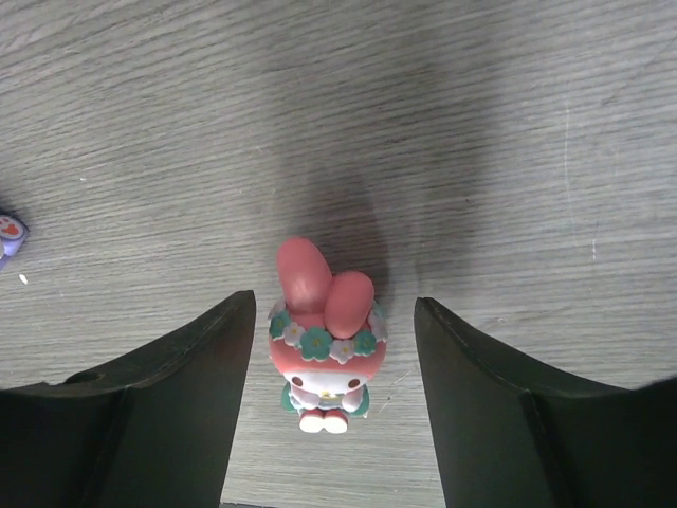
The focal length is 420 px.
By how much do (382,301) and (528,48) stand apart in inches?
3.87

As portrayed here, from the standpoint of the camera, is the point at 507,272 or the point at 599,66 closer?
the point at 599,66

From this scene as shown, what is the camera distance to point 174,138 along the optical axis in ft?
0.489

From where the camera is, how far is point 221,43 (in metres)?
0.128

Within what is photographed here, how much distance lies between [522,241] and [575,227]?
17 mm

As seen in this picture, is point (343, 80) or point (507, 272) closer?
point (343, 80)

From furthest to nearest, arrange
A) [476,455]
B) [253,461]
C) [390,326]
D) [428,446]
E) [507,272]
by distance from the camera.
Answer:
1. [253,461]
2. [428,446]
3. [390,326]
4. [507,272]
5. [476,455]

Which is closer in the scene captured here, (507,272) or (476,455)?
(476,455)

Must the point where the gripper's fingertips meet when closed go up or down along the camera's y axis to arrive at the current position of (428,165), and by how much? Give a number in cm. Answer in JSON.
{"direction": "up", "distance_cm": 4.6}

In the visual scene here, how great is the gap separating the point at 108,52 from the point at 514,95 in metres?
0.132

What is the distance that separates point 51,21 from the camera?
0.449 feet

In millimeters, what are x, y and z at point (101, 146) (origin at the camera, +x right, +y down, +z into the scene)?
(-92, -41, 158)

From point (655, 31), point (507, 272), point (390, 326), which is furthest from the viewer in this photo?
point (390, 326)

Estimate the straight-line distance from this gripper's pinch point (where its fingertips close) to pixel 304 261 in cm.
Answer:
2.4

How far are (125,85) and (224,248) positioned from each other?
0.068m

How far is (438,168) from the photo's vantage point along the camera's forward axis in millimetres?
133

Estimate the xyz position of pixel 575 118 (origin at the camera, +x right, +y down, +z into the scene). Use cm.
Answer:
(6.7, -3.9, 11.7)

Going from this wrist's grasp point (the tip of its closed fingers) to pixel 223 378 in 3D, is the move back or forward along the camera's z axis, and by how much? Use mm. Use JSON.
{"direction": "back", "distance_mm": 41}

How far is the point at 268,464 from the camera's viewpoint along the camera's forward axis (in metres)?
0.246

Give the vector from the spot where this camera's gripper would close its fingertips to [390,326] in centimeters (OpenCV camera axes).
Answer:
(2.4, 1.2, 2.2)

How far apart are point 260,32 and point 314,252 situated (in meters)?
0.069

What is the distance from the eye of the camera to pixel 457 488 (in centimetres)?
9.2

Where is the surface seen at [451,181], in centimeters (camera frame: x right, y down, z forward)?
(3.6, -2.3, 13.5)

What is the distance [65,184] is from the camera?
0.562 feet

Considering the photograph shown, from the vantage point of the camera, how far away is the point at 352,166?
14.0 centimetres

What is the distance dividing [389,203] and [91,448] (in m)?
0.110

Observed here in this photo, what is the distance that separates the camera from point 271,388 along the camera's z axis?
209mm
